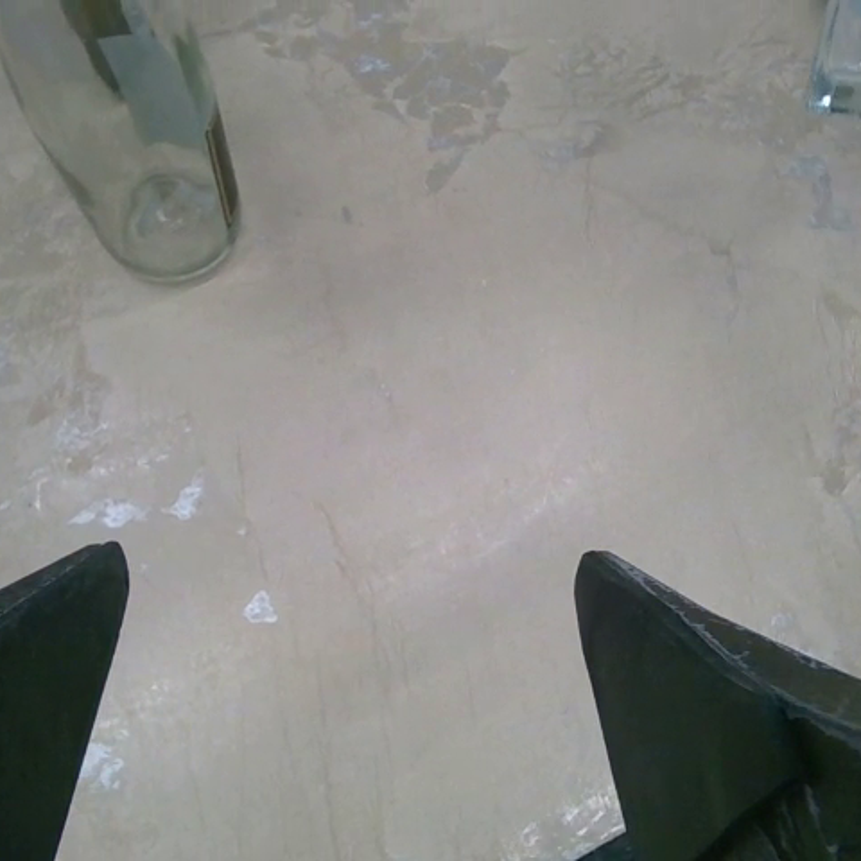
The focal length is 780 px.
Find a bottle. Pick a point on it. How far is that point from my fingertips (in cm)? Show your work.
Where the fingertips would meet: pixel (350, 562), depth ~ 14.8 cm
Bottle: pixel (106, 70), depth ~ 29.2 cm
Forward = object depth - fingertip depth = 29.2 - 14.8 = 14.4 cm
Right of the fingertips ~ -10.0 cm
Down from the fingertips ~ -16.2 cm
Straight-line distance = sqrt(forward**2 + right**2 + down**2) = sqrt(14.4**2 + (-10.0)**2 + (-16.2)**2) = 23.9 cm
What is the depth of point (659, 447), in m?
0.438
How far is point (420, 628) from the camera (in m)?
0.406
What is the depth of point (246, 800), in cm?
38.1
